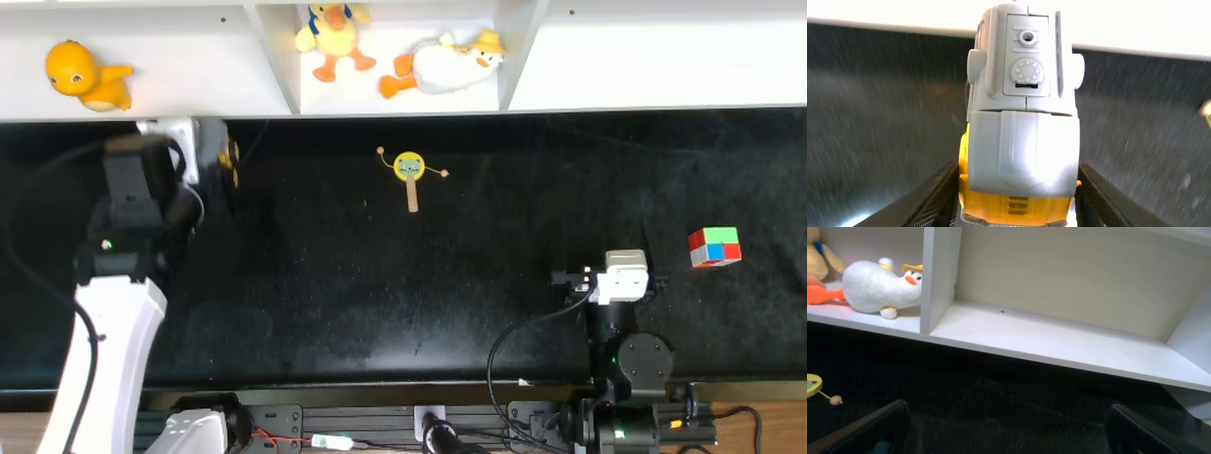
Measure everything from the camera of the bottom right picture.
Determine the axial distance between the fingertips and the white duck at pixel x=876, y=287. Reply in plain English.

Counting only the direction the gripper points, the white duck at pixel x=876, y=287 is ahead of the jaw tips by 21.5 centimetres.

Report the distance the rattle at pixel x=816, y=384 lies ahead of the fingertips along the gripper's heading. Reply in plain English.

The gripper's remaining advance to be level with the rattle at pixel x=816, y=384 is 13.7 centimetres.

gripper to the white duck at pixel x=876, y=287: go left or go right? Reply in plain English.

To bring the tool in line with the white duck at pixel x=876, y=287, nudge it left.

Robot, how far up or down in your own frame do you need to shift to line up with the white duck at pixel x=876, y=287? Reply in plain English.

In the wrist camera image, the vertical offset of the white duck at pixel x=876, y=287 from the gripper's pointing line is 0.5 centimetres up.

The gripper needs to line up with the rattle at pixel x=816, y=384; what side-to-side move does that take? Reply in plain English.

The side-to-side move that centers the gripper on the rattle at pixel x=816, y=384 is 25.8 centimetres left.

